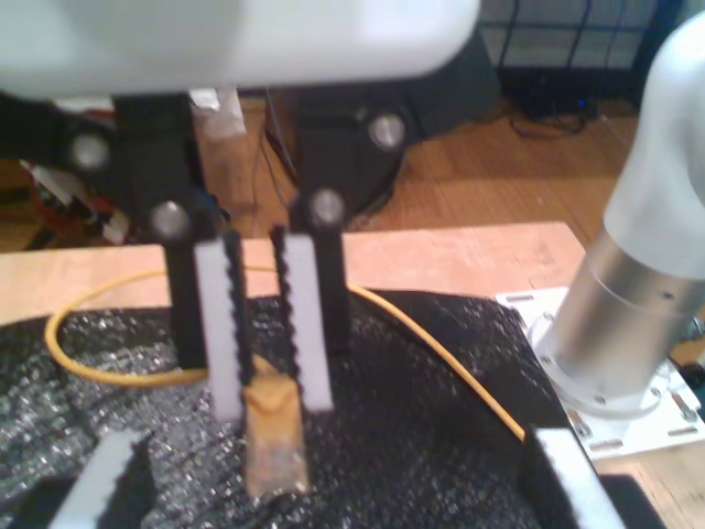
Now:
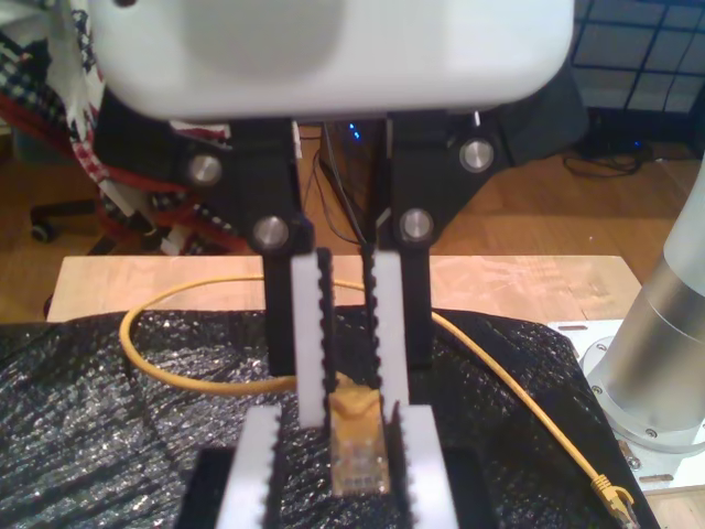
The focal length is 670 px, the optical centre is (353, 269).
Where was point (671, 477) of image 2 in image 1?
[621, 443]
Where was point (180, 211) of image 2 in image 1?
hidden
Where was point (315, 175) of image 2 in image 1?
[262, 148]
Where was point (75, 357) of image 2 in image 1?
[6, 366]
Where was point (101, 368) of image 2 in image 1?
[35, 376]
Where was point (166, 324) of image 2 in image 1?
[102, 324]
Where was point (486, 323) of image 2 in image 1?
[433, 301]
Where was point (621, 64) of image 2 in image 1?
[563, 23]
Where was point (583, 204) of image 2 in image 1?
[531, 165]
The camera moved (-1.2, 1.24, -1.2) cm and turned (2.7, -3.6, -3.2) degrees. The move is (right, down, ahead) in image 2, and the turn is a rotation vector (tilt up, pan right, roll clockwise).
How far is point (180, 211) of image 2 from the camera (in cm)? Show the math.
Match in image 1: hidden, so can't triangulate
Estimated depth ≈ 119.2 cm
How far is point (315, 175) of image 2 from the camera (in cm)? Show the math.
Match in image 1: (262, 148)
Lens distortion: small
Corrected for the turn = (262, 148) rotated by (-2.7, 3.6, 3.2) degrees = (311, 177)
Parallax in x = 311 - 315 = -4 px, too small to triangulate
Estimated depth ≈ 220.8 cm
